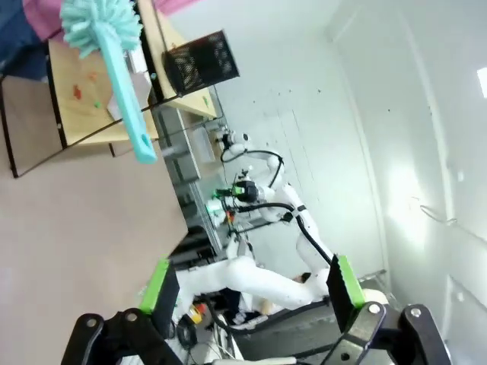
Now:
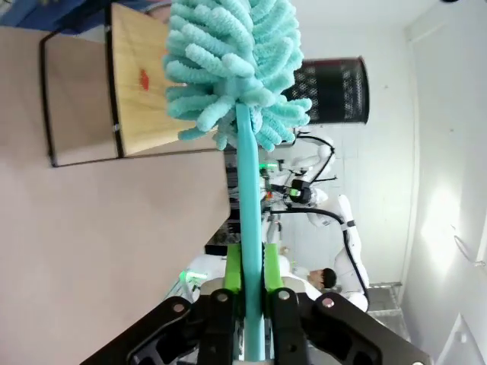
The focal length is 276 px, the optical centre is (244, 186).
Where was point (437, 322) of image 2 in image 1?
[431, 292]
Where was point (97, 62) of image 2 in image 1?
[42, 97]
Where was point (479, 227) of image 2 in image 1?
[439, 189]
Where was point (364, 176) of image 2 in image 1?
[319, 179]
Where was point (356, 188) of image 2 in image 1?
[315, 193]
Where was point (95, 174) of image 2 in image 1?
[51, 186]
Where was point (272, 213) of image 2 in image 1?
[237, 233]
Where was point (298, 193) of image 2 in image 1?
[243, 190]
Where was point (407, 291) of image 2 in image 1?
[393, 275]
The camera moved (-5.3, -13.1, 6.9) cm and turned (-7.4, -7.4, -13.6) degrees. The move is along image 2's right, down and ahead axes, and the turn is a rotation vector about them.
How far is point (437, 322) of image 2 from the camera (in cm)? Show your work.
Same point in image 1: (431, 292)
Lens distortion: too large to triangulate
Depth by eye ~ 224.4 cm
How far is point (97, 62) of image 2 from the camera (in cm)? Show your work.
Same point in image 1: (42, 97)
Lens distortion: too large to triangulate
Depth by eye ~ 44.1 cm
